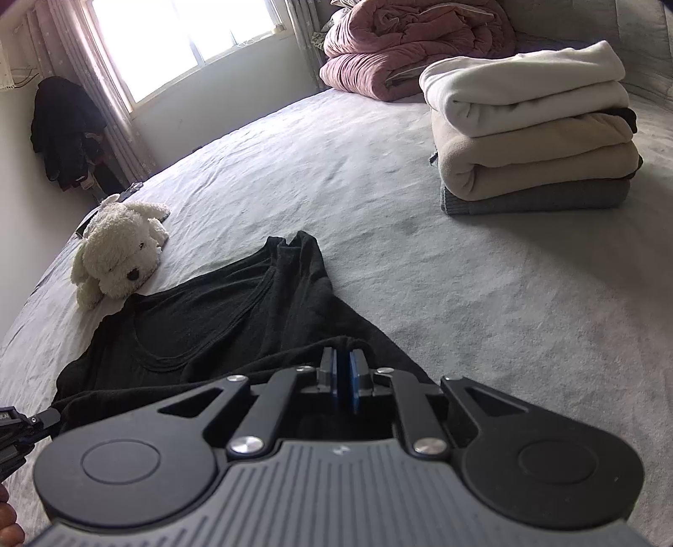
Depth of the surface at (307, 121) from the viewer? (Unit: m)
The surface at (307, 121) sits about 0.778 m away.
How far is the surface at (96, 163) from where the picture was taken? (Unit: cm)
The surface at (96, 163) sits about 173.6 cm away.
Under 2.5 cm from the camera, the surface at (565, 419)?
no
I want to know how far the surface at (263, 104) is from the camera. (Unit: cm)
That's 202.9 cm.
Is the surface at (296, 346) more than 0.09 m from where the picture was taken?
yes
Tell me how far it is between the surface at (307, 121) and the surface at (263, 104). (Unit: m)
Around 1.597 m, point to point.
